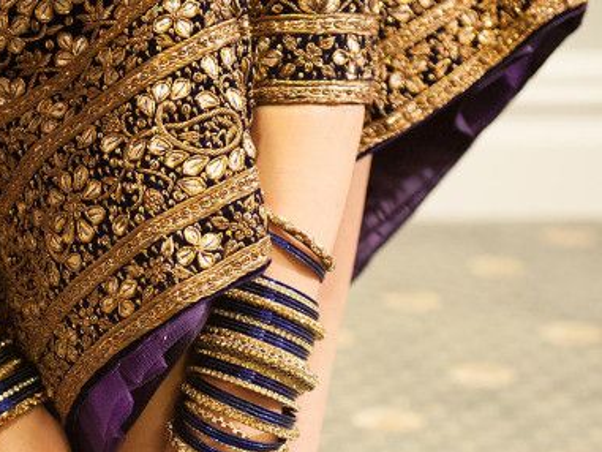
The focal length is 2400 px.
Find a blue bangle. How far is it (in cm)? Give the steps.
Pixel: (245, 375)
Endpoints: (195, 356), (297, 394)
Size in pixels = √((297 - 195)² + (394 - 356)²) = 109 px
Physical size ≈ 5.9 cm
Depth = focal length × physical size / size in pixels = 2400 × 5.9 / 109 = 129.9 cm
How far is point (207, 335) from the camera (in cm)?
129.7
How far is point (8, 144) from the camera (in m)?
1.326
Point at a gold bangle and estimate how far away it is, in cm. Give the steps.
Pixel: (233, 413)
Endpoints: (180, 387), (293, 438)
Size in pixels = √((293 - 180)² + (438 - 387)²) = 124 px
Physical size ≈ 6.6 cm
Depth = focal length × physical size / size in pixels = 2400 × 6.6 / 124 = 127.7 cm
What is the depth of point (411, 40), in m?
1.460
